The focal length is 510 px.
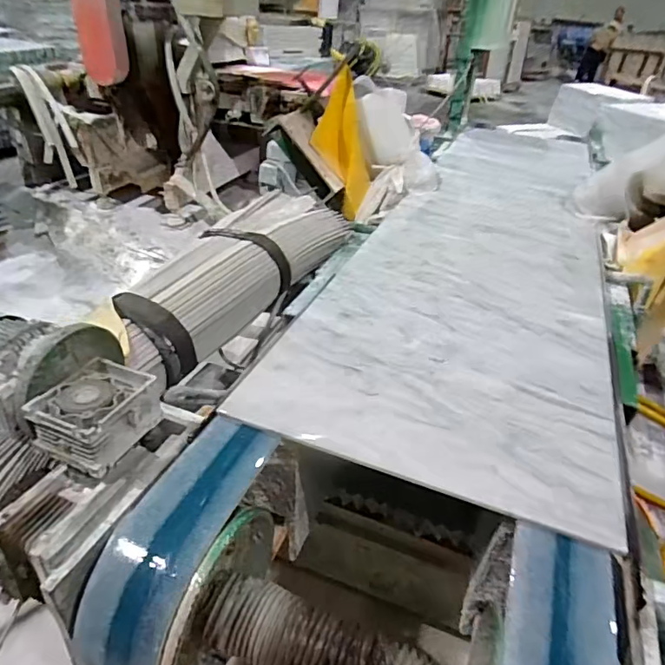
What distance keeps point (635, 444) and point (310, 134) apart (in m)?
1.589

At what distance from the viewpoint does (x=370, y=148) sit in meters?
1.636

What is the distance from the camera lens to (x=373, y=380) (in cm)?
87.0

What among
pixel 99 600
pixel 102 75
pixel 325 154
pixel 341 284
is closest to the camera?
pixel 99 600

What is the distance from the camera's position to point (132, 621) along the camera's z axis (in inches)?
23.41

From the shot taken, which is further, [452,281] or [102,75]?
[102,75]

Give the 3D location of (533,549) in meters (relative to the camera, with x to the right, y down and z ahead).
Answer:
(0.251, 0.270, 0.637)

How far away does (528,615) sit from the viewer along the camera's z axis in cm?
57.5

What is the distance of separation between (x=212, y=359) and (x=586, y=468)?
108.3 cm

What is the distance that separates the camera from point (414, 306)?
106.7 centimetres

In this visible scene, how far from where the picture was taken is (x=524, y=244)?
1.421 meters

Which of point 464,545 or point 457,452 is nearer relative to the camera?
point 457,452

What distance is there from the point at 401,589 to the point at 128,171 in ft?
7.593

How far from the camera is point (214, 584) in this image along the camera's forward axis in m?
0.694

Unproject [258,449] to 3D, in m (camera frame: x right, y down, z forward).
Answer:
(-0.109, 0.172, 0.751)

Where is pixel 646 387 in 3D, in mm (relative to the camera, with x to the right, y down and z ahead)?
(1318, 231, 2144)

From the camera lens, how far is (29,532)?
70.5 centimetres

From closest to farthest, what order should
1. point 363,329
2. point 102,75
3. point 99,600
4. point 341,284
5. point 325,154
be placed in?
point 99,600 → point 363,329 → point 341,284 → point 325,154 → point 102,75

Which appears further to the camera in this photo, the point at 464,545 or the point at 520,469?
the point at 464,545

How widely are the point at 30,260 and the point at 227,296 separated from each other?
5.593ft

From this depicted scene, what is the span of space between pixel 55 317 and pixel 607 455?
215.8 cm

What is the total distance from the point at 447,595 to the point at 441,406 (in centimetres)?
55.3

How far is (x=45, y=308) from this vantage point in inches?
87.45
